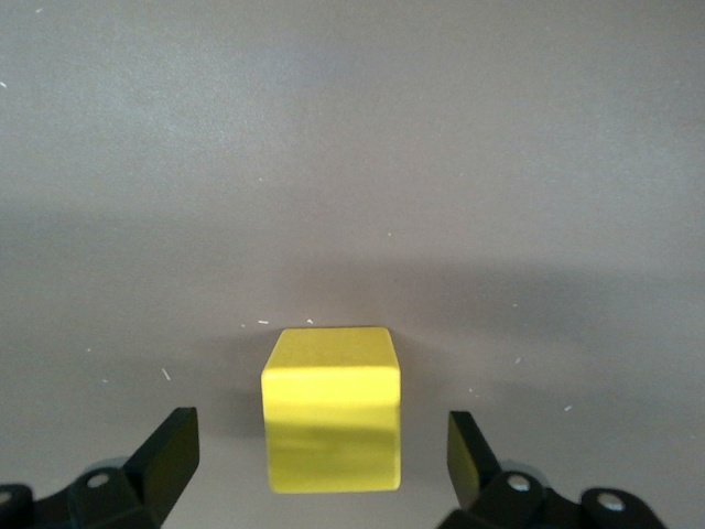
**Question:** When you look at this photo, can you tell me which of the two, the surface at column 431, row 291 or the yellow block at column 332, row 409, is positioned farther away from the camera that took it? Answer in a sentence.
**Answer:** Of the surface at column 431, row 291 and the yellow block at column 332, row 409, the camera is farther from the surface at column 431, row 291.

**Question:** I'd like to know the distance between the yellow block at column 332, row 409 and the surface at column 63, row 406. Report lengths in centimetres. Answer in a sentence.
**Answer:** The surface at column 63, row 406 lies at a distance from the yellow block at column 332, row 409 of about 14.5 cm.

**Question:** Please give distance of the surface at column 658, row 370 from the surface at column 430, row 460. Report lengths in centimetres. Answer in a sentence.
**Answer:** The direct distance between the surface at column 658, row 370 and the surface at column 430, row 460 works out to 11.8 cm.

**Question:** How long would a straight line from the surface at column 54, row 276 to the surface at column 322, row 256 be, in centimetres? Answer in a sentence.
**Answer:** The direct distance between the surface at column 54, row 276 and the surface at column 322, row 256 works out to 12.5 cm.

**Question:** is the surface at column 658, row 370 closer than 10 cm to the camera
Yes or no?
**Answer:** No.

